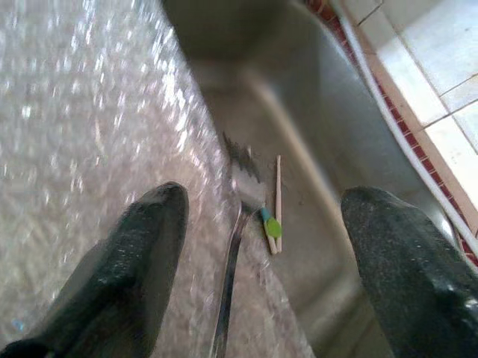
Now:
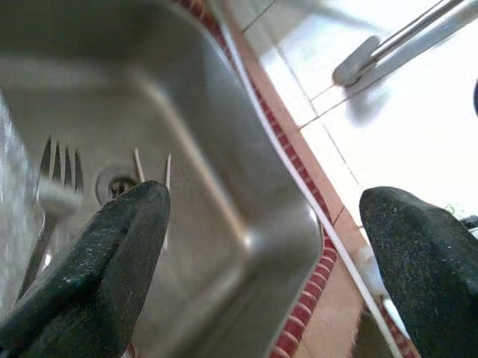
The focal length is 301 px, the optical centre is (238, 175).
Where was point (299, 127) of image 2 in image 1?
[424, 126]
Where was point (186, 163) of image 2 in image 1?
[294, 164]
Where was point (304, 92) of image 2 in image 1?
[432, 85]
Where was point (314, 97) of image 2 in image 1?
[446, 91]
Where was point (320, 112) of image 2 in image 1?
[453, 109]
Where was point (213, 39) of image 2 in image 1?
[331, 34]
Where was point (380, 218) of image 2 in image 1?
on the gripper
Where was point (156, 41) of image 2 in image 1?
[272, 39]
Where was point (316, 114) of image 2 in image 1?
[447, 110]
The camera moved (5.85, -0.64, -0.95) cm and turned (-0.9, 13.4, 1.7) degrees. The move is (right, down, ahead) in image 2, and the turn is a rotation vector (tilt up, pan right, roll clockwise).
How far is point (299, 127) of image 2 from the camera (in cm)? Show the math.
Same point in image 1: (424, 126)
Lens distortion: small
With the camera's turn undone = (424, 126) rotated by (0.9, -13.4, -1.7) degrees = (337, 122)
Parallax in x = 337 − 299 = 38 px
Pixels from centre = 337 − 238 = 99 px
Depth = (focal length × move right − pixels from centre × move ahead) ÷ parallax = (301 × 5.85 − 99 × (-0.95)) ÷ 38 = (1760.85 − (-94.05)) ÷ 38 = 1854.9 ÷ 38 = 48.8 cm
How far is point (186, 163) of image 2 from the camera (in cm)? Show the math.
Same point in image 1: (294, 164)
Lens distortion: small
With the camera's turn undone = (294, 164) rotated by (0.9, -13.4, -1.7) degrees = (223, 159)
Parallax in x = 223 − 186 = 37 px
Pixels from centre = 223 − 238 = -15 px
Depth = (focal length × move right − pixels from centre × move ahead) ÷ parallax = (301 × 5.85 − (-15) × (-0.95)) ÷ 37 = (1760.85 − 14.25) ÷ 37 = 1746.6 ÷ 37 = 47.2 cm
